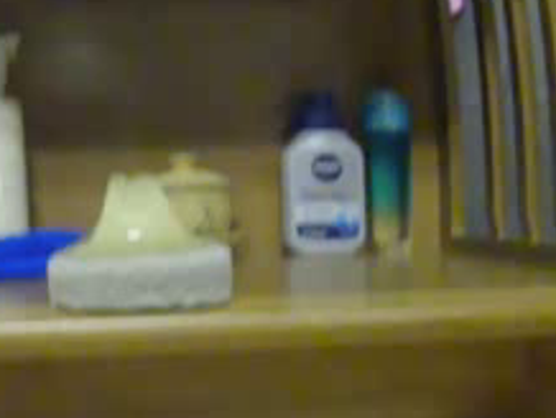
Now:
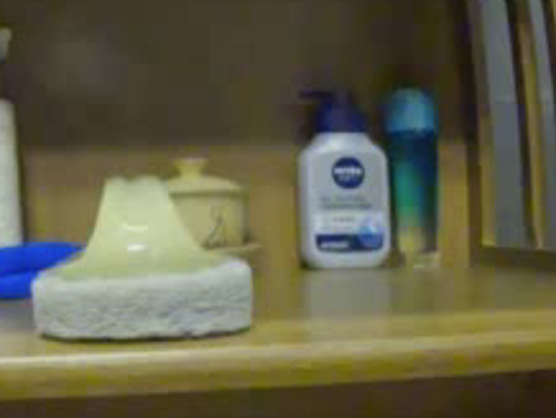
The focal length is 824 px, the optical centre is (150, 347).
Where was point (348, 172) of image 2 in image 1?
[327, 167]
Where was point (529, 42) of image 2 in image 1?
[493, 48]
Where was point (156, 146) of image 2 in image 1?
[152, 143]
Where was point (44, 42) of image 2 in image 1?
[49, 45]
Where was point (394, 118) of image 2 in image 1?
[371, 118]
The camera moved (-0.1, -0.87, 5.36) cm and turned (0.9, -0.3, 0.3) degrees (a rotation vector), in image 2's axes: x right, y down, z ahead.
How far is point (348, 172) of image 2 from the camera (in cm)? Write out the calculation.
Same point in image 1: (327, 167)
Lens distortion: too large to triangulate
Depth by eye ≈ 52.4 cm
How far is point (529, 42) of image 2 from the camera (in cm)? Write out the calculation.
Same point in image 1: (493, 48)
Lens distortion: too large to triangulate
Depth by eye ≈ 43.8 cm
